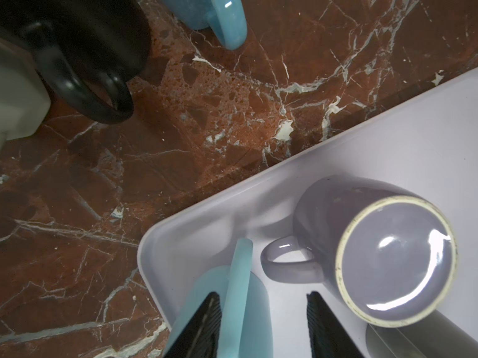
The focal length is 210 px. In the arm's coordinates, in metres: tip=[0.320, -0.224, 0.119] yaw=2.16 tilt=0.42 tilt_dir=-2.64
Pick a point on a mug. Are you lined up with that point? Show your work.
Mug: at (373, 236)
Going straight down, the gripper lands at: (257, 236)
Gap right in the image ≈ 0.064 m
Gap up in the image ≈ 0.022 m
Image right, in the arm's axes = (cos(yaw), sin(yaw)) = (cos(2.16), sin(2.16)) = (-0.556, 0.831)
Image up, in the arm's axes = (-sin(yaw), cos(yaw)) = (-0.831, -0.556)
Move = gap right × image right + gap up × image up = 0.064 × (-0.556, 0.831) + 0.022 × (-0.831, -0.556) = (-0.054, 0.041) m
New position = tip + move = (0.320, -0.224) + (-0.054, 0.041) = (0.266, -0.183) m
Distance to move = √((-0.054)² + 0.041²) = 0.068 m
Lined up (within 0.02 m)? 0.068 ≥ 0.02, so no
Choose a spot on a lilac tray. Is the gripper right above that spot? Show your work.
Lilac tray: at (450, 145)
Going straight down, the gripper lands at: (257, 236)
Gap right in the image ≈ 0.189 m
Gap up in the image ≈ 0.082 m
Image right, in the arm's axes = (cos(yaw), sin(yaw)) = (cos(2.16), sin(2.16)) = (-0.556, 0.831)
Image up, in the arm's axes = (-sin(yaw), cos(yaw)) = (-0.831, -0.556)
Move = gap right × image right + gap up × image up = 0.189 × (-0.556, 0.831) + 0.082 × (-0.831, -0.556) = (-0.173, 0.111) m
New position = tip + move = (0.320, -0.224) + (-0.173, 0.111) = (0.147, -0.113) m
Distance to move = √((-0.173)² + 0.111²) = 0.206 m
Lined up (within 0.02 m)? 0.206 ≥ 0.02, so no
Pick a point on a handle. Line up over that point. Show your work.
Handle: at (305, 271)
Going straight down, the gripper lands at: (257, 236)
Gap right in the image ≈ 0.029 m
Gap up in the image ≈ -0.004 m
Image right, in the arm's axes = (cos(yaw), sin(yaw)) = (cos(2.16), sin(2.16)) = (-0.556, 0.831)
Image up, in the arm's axes = (-sin(yaw), cos(yaw)) = (-0.831, -0.556)
Move = gap right × image right + gap up × image up = 0.029 × (-0.556, 0.831) + (-0.004) × (-0.831, -0.556) = (-0.013, 0.026) m
New position = tip + move = (0.320, -0.224) + (-0.013, 0.026) = (0.307, -0.198) m
Distance to move = √((-0.013)² + 0.026²) = 0.029 m
Lined up to begin with (within 0.02 m)? 0.029 ≥ 0.02, so no
